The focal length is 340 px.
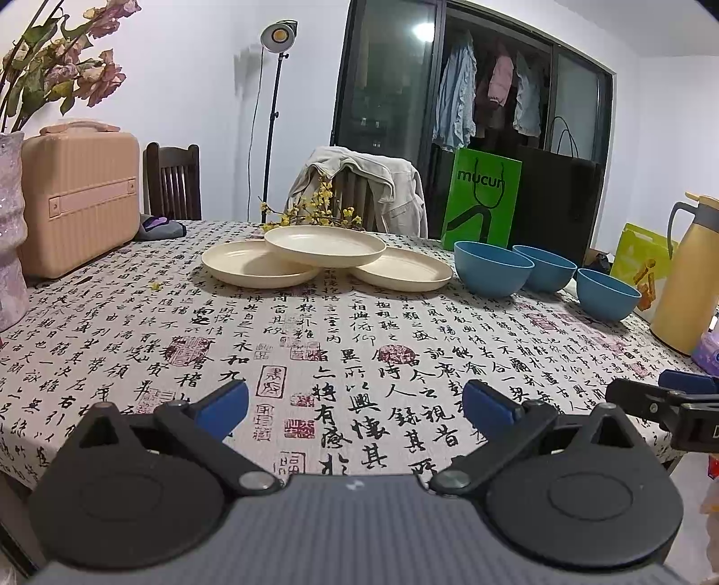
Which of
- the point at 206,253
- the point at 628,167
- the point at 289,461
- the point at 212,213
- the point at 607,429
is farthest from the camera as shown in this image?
the point at 628,167

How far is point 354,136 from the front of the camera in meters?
2.130

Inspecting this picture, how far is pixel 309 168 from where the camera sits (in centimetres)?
137.8

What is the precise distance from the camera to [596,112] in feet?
6.808

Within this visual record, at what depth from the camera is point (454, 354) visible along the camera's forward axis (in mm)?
366

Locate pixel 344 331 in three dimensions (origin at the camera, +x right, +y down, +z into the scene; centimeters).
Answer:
(-1.4, 3.7, 38.6)

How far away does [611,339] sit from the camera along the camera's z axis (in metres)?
0.451

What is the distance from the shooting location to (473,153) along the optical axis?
763 mm

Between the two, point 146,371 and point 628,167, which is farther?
point 628,167

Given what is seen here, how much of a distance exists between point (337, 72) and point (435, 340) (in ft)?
6.927

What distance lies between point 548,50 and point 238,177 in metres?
2.743

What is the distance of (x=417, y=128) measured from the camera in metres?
2.134

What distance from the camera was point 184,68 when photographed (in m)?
0.937

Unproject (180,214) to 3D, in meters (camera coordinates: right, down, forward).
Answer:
(-0.680, -0.328, 1.148)

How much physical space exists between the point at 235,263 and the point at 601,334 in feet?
2.126

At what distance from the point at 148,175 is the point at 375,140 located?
5.504 ft

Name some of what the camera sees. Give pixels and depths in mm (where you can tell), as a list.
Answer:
- lamp stand (272,121): 1718 mm
- top plate (324,243): 605 mm
- plates (404,272)
- pink case (78,198): 399 mm
- green bag (483,205): 801 mm
- table (314,341): 358 mm

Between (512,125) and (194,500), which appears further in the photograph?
(512,125)
